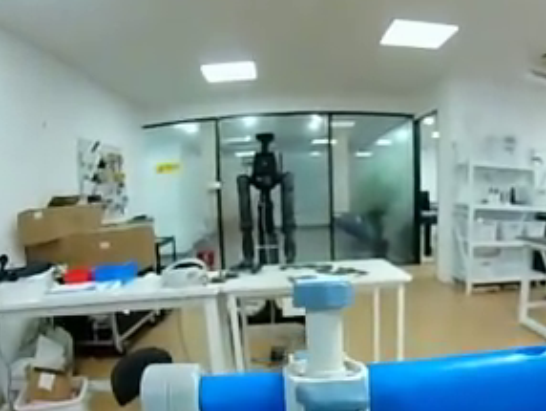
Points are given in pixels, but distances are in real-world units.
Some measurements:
Let me check the distance from pixel <298, 371> to pixel <417, 356>.
=> About 2.69 m
How do pixel <298, 46> and pixel <31, 176> compare, which is closer to the camera?
=> Pixel <31, 176>
I want to know how far pixel <298, 371> is from the camera.
=> About 0.11 m
Depth estimate for pixel <226, 295>, please.
=> About 1.59 m
